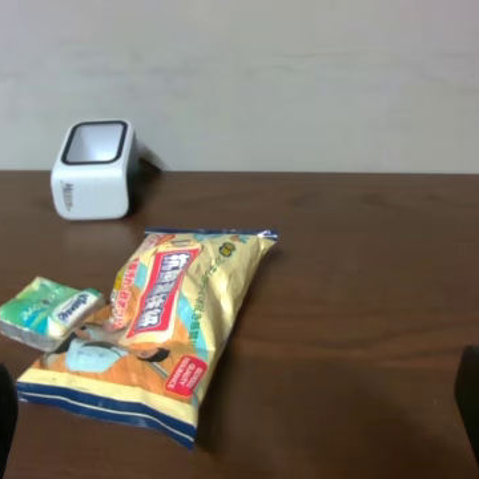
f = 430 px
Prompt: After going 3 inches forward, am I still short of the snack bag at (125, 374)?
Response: Yes

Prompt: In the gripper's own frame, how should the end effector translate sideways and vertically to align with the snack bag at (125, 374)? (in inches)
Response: Left 2.4 inches and down 4.2 inches

